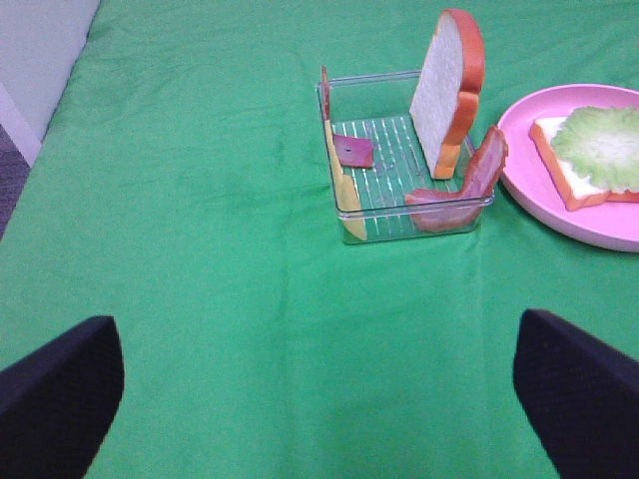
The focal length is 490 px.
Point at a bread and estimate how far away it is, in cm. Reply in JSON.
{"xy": [444, 104], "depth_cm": 44.9}
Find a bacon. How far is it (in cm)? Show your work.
Pixel: (486, 164)
Edge pixels: (417, 225), (506, 154)
Size in the image = sqrt((506 - 417)^2 + (225 - 154)^2) = 114 px
Real size: about 9.4 cm
Depth = focal length * real size / size in the image = 490 * 9.4 / 114 = 40.4 cm
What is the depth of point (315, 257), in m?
0.44
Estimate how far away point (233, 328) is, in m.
0.40
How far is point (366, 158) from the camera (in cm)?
50.8
